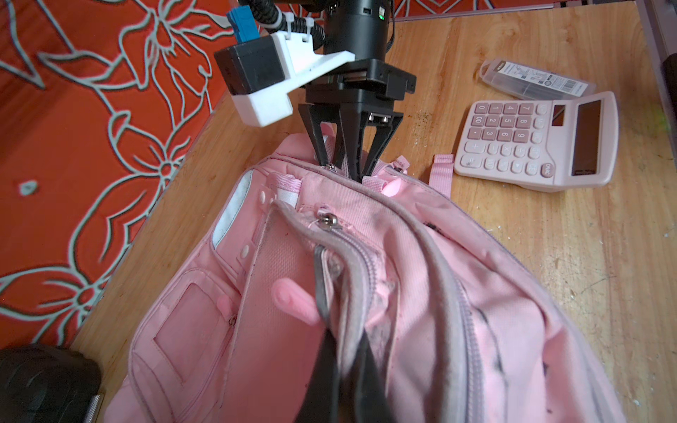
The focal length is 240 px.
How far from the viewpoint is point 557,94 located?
31.0cm

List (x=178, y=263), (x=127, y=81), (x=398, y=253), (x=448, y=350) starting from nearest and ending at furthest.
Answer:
1. (x=448, y=350)
2. (x=398, y=253)
3. (x=178, y=263)
4. (x=127, y=81)

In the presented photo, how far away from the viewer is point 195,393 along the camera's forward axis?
23.2cm

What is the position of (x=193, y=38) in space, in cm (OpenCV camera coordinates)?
(-30.9, -31.7, 48.8)

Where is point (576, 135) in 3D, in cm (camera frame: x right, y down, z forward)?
(26.3, -7.1, 26.7)

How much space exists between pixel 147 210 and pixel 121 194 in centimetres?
5.0

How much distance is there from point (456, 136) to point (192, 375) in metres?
0.418

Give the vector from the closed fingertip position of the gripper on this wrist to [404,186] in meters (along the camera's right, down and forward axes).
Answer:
(0.052, -0.064, 0.106)

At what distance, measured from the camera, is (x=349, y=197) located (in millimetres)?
159

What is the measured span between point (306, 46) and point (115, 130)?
420 millimetres

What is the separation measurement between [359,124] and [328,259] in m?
0.134

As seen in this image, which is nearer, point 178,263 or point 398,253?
point 398,253

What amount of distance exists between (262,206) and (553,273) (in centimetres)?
32.1

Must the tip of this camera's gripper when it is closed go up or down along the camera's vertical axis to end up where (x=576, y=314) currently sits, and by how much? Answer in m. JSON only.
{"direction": "down", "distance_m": 0.050}

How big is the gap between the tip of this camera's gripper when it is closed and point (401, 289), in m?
0.031

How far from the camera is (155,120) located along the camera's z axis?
1.466 ft

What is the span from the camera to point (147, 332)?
0.273m

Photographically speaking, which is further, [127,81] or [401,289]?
[127,81]

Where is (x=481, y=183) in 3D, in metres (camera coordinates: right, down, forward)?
(0.177, -0.024, 0.305)

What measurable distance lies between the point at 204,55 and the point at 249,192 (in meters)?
0.396

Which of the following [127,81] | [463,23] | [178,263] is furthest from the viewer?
[463,23]

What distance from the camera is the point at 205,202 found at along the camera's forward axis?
41.0cm

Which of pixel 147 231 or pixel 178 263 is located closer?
pixel 178 263

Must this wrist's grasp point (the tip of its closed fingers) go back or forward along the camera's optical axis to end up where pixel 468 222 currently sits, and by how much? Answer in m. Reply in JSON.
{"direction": "forward", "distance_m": 0.058}

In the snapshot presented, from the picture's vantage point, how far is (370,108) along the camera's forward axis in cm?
19.6

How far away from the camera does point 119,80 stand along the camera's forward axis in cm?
39.1

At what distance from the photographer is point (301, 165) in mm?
225
